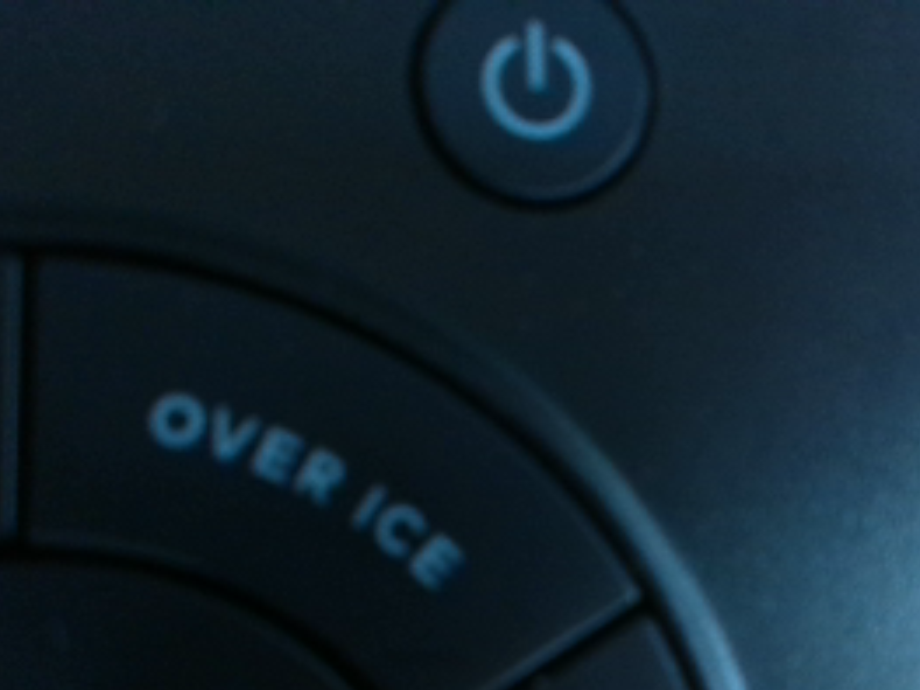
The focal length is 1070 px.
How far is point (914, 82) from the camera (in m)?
0.059
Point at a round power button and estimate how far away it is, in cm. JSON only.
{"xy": [533, 89], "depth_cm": 5.5}
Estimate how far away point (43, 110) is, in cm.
5.0
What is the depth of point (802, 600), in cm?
5.6
